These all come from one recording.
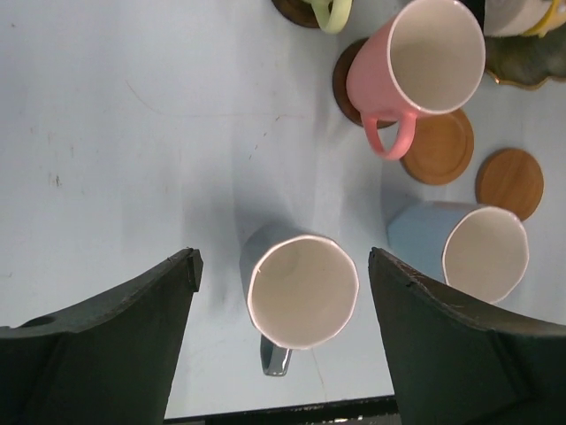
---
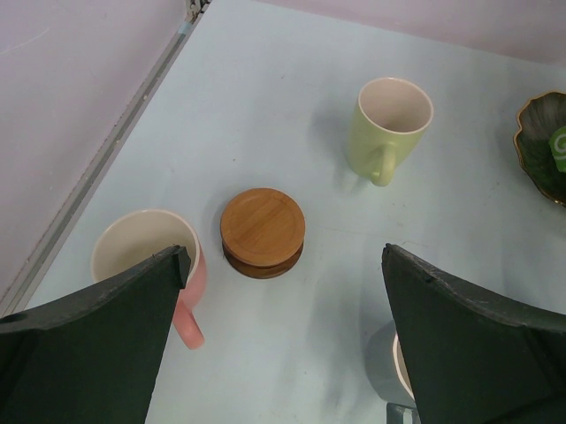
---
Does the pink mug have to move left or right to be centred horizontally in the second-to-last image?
left
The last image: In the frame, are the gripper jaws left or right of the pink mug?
right
